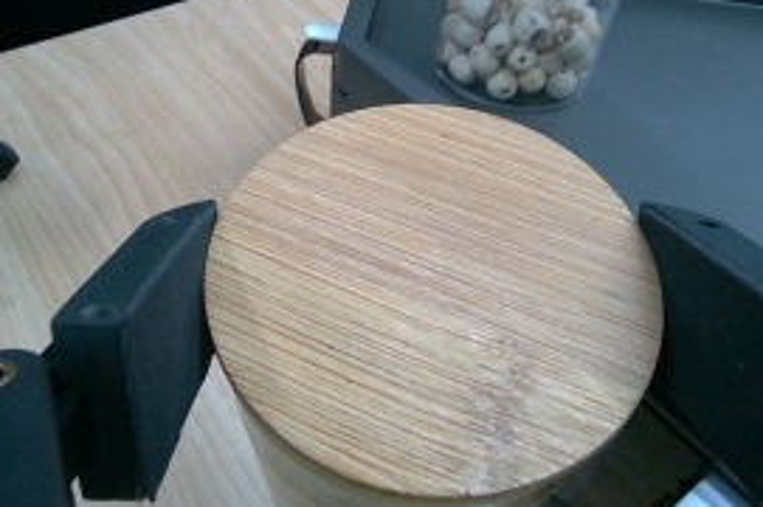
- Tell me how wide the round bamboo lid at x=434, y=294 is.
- Something like 0.064m.
